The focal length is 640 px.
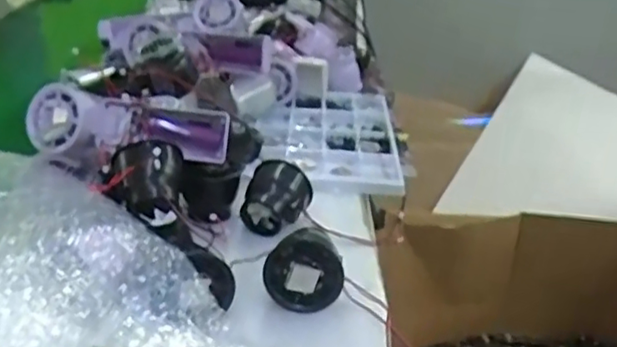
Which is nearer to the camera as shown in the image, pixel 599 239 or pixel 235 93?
pixel 235 93

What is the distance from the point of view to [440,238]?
101.9 cm

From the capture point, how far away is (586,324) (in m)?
1.10

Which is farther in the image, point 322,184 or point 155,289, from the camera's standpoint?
point 322,184

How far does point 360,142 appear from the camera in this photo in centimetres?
74.5

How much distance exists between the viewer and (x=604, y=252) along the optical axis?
1039 mm

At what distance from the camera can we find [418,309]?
1101 millimetres

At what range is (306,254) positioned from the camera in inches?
17.90

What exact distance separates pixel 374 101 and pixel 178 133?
1.141 ft

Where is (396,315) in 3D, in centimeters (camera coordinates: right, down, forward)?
(15.3, 24.6, 110.3)

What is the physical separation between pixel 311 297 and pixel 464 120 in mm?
1422

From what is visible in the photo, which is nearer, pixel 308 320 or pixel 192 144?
pixel 308 320

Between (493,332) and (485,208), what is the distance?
1.69m

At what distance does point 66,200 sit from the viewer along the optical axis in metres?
0.46

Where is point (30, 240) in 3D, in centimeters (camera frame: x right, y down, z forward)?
(-17.9, 4.3, 40.8)

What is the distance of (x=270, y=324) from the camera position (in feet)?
1.45

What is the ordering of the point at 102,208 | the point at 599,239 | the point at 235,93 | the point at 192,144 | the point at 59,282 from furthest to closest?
the point at 599,239 → the point at 235,93 → the point at 192,144 → the point at 102,208 → the point at 59,282

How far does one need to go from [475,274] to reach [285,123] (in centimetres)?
48.5

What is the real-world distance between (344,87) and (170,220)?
1.531 ft

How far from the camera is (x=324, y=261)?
0.46m

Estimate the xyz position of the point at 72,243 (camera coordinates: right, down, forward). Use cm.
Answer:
(-15.5, 4.6, 41.9)

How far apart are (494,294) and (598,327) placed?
0.19 meters

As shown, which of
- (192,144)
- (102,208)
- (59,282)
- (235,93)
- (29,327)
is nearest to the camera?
(29,327)
